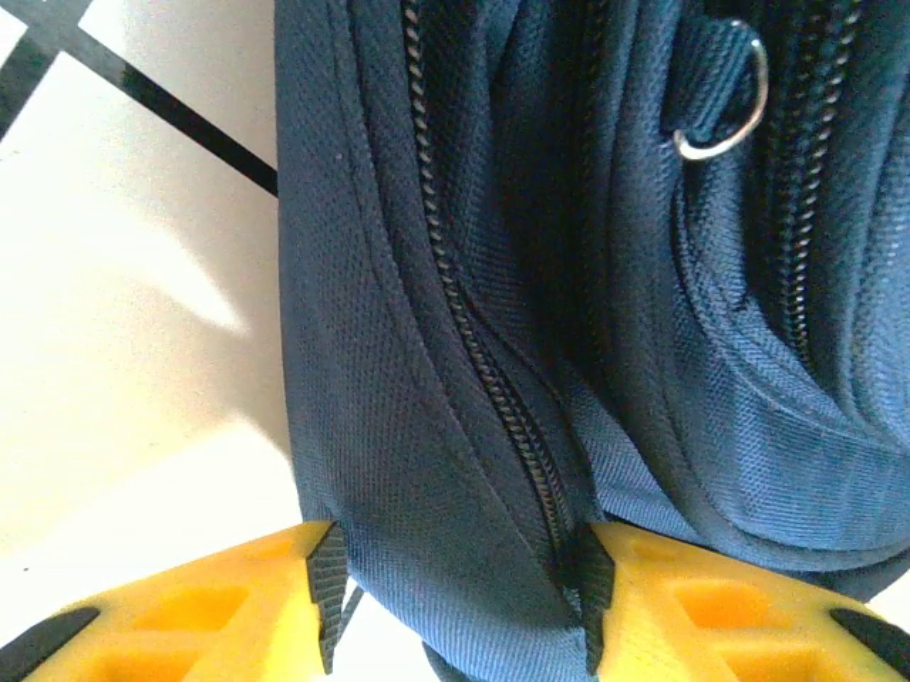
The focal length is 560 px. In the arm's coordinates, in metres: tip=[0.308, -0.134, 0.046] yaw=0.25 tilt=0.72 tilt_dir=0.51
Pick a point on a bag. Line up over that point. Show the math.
Bag: pixel (583, 297)
Where the gripper would land: (460, 549)
Offset right in the picture ≈ 0.026 m
Offset up in the picture ≈ 0.039 m
Picture right, in the arm's axes = (cos(yaw), sin(yaw)) = (cos(0.25), sin(0.25)) = (0.969, 0.247)
Picture up, in the arm's axes = (-sin(yaw), cos(yaw)) = (-0.247, 0.969)
Move = offset right × picture right + offset up × picture up = 0.026 × (0.969, 0.247) + 0.039 × (-0.247, 0.969) = (0.016, 0.044) m
Target = tip + move = (0.308, -0.134) + (0.016, 0.044) = (0.324, -0.090) m
Distance to move = √(0.016² + 0.044²) = 0.047 m
Already lined up (within 0.02 m)? 0.047 ≥ 0.02, so no
